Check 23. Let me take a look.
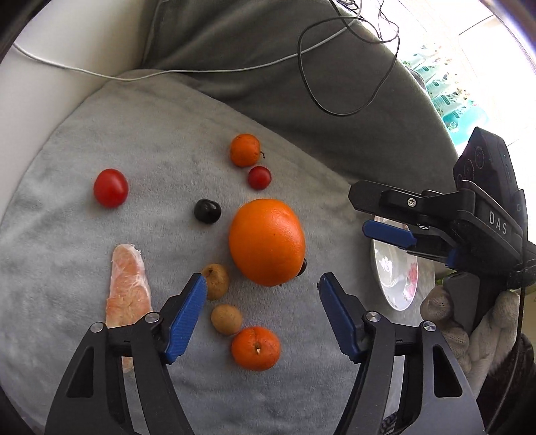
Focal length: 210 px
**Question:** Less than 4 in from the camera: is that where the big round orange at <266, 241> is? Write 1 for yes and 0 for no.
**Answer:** 0

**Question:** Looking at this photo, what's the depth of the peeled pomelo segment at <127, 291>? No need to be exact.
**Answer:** 5 in.

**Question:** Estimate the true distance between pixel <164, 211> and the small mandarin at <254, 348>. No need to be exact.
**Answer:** 5 in or so.

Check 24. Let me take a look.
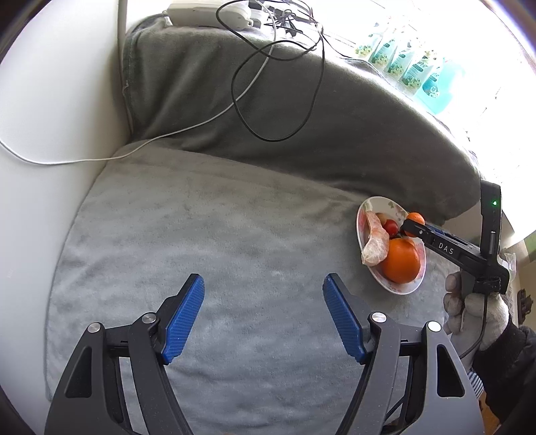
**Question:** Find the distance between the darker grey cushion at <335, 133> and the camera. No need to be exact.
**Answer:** Around 11 in.

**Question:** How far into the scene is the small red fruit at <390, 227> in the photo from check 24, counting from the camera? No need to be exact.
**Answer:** It's 12 in away.

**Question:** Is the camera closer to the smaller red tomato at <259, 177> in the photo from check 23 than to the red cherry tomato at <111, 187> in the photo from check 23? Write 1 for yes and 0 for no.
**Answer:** 0

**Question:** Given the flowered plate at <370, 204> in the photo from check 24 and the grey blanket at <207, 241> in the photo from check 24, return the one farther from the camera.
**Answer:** The flowered plate.

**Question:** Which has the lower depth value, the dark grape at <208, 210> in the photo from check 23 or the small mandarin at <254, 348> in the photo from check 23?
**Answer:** The small mandarin is closest.

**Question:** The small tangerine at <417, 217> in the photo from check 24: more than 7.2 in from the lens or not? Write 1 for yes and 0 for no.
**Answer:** 1

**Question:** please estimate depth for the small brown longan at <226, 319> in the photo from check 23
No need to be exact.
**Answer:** 6 in or so.

